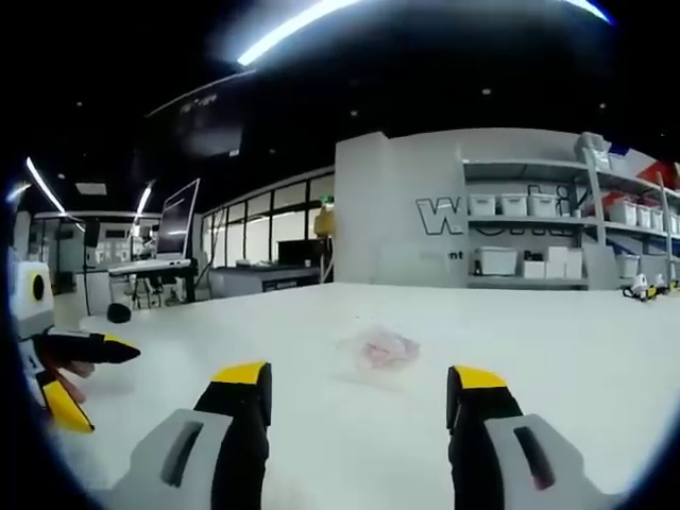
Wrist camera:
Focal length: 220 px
the spot at column 341, row 377 camera distance: 240 millimeters.
nearest pick (the spot at column 188, row 361, the monitor seen at column 177, row 225): The spot at column 188, row 361.
depth reading for the spot at column 287, row 233: 4291 millimeters.
depth at the spot at column 415, row 166: 2628 millimeters.
the spot at column 533, row 282 rearward offset from the spot at column 277, row 362: 1350 millimeters.
distance camera to the spot at column 473, row 311: 508 millimeters.
